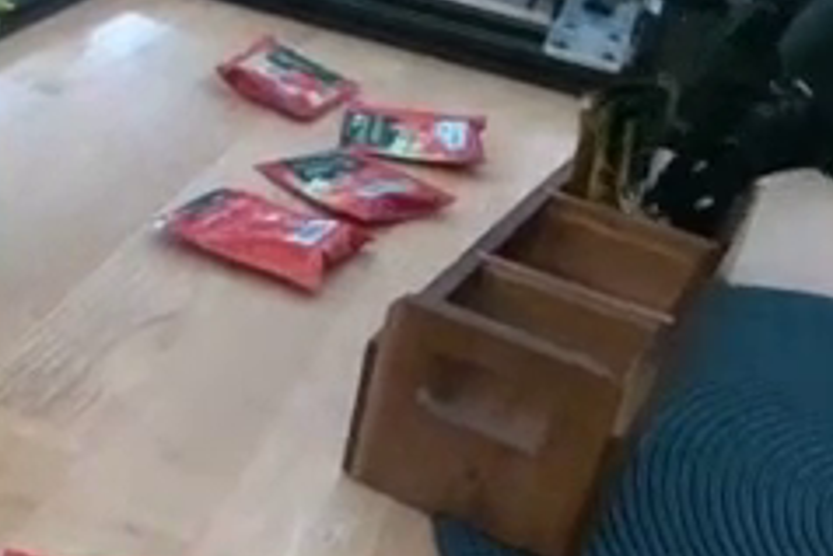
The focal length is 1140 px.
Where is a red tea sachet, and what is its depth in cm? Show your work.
Pixel: (358, 187)
Endpoints: (286, 158), (426, 214)
Size in pixels = sqrt((426 - 286)^2 + (214 - 158)^2) = 151 px
Physical size ≈ 7.4 cm
Distance = focal length * physical size / size in pixels = 1140 * 7.4 / 151 = 55.9 cm
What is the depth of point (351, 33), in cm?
73.7
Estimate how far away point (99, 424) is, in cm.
36.4
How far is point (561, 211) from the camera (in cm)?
42.1
